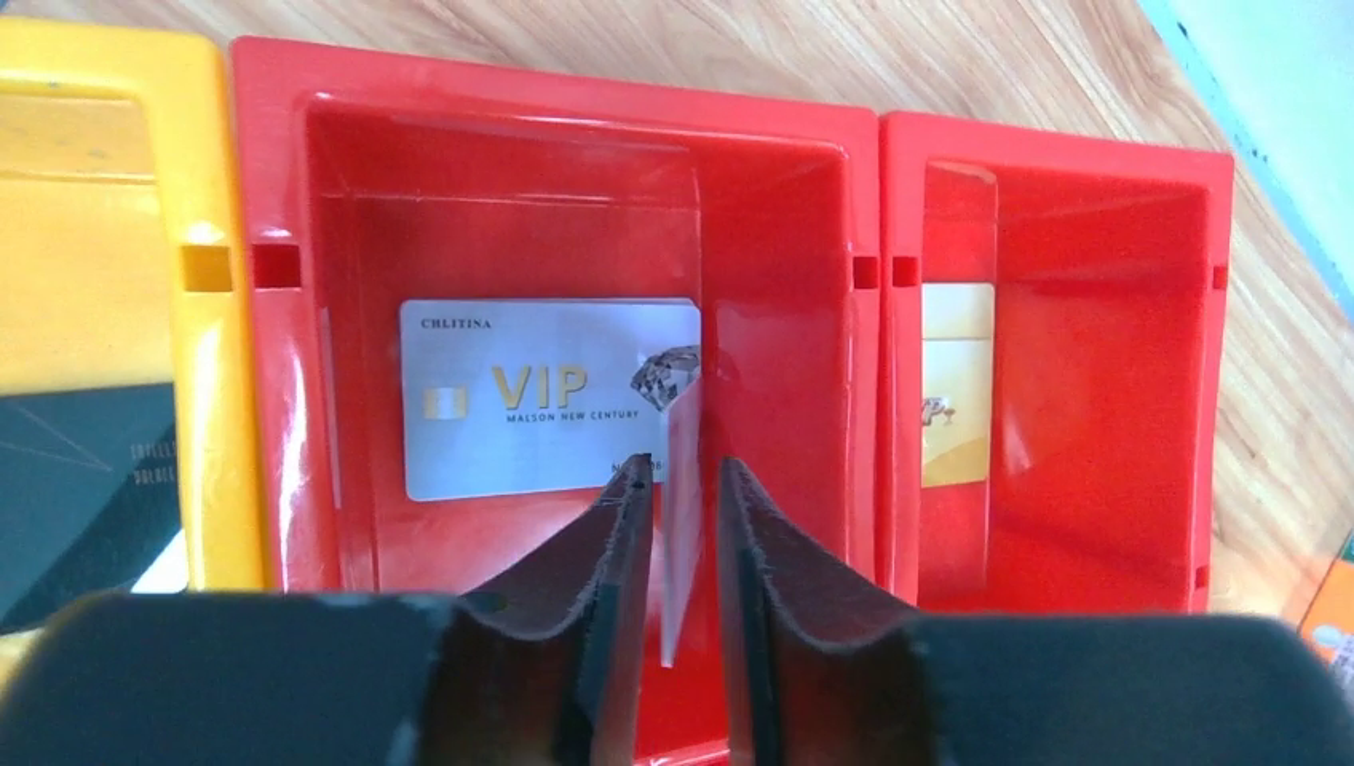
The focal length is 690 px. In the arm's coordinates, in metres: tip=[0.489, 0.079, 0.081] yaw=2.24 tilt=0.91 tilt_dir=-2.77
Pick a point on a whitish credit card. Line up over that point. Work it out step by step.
Whitish credit card: pixel (529, 415)
Spot straight below the gripper: (609, 441)
Gap right in the image: about -0.024 m
Gap up in the image: about 0.008 m
Image right, in the arm's axes = (cos(yaw), sin(yaw)) = (cos(2.24), sin(2.24)) = (-0.620, 0.784)
Image up, in the arm's axes = (-sin(yaw), cos(yaw)) = (-0.784, -0.620)
Move = gap right * image right + gap up * image up = -0.024 * (-0.620, 0.784) + 0.008 * (-0.784, -0.620) = (0.009, -0.024) m
Target = tip + move = (0.489, 0.079) + (0.009, -0.024) = (0.498, 0.055) m
Distance to move = sqrt(0.009^2 + (-0.024)^2) = 0.026 m
Lined up to begin with (within 0.02 m)? 0.026 >= 0.02, so no
